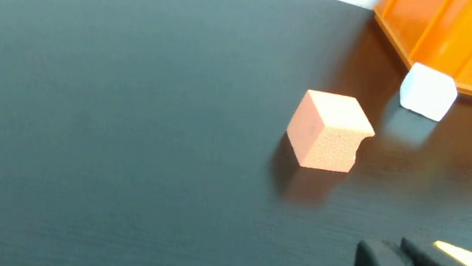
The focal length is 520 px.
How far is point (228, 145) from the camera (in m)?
0.35
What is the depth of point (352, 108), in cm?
35.6
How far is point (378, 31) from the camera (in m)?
0.57
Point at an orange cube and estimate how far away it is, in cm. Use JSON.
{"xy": [327, 128], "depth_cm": 33.3}
